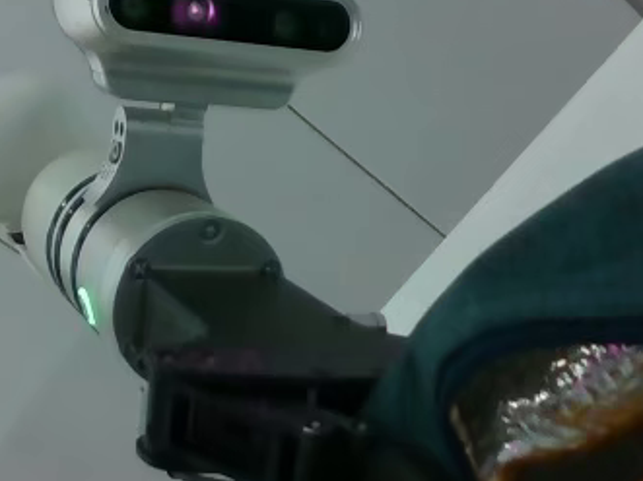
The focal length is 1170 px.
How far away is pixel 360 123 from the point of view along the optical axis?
148.0cm

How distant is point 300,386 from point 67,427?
1.397 m

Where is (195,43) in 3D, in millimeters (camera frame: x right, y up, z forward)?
(-40, 62, 369)

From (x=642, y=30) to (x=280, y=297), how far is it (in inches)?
18.51

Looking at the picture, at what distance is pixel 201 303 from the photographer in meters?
0.338

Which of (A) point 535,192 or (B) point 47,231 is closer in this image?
(B) point 47,231

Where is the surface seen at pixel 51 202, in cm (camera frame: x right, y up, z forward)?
(-10.2, 1.4, 44.3)

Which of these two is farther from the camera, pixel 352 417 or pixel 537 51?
pixel 537 51

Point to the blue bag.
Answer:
[632,227]

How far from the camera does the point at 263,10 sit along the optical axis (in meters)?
0.376

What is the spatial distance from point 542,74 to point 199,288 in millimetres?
1197

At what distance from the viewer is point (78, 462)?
1.629 m

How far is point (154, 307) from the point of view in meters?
0.352

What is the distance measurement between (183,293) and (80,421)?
131.2cm

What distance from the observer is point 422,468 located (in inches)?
9.04

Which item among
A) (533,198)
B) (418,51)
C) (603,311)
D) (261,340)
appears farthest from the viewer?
(418,51)

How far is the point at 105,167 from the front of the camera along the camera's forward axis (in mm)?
411

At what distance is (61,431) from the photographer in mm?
1605
